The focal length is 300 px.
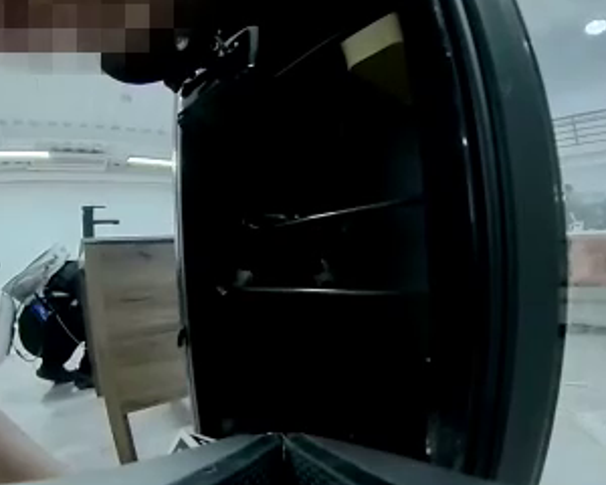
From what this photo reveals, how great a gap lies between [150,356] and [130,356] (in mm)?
64

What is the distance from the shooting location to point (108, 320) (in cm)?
78.0

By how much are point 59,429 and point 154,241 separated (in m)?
1.001

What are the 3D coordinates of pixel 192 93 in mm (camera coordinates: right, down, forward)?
(-139, -194, 365)

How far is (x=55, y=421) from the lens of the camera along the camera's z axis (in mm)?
1020

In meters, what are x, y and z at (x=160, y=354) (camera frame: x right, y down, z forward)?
(-0.453, 0.349, 0.866)

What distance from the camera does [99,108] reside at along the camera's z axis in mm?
3713

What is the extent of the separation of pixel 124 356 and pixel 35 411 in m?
1.007

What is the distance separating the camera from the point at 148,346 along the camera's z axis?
84.5 centimetres

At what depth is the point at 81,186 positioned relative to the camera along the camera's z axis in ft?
16.419

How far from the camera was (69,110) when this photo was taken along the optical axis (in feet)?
11.497

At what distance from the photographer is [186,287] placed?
361mm

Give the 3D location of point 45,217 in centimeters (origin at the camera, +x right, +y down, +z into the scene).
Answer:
(-463.5, -57.0, 453.6)

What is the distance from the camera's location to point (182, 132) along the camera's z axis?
0.378 metres

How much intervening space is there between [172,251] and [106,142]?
4913mm

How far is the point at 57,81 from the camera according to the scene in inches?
110.12
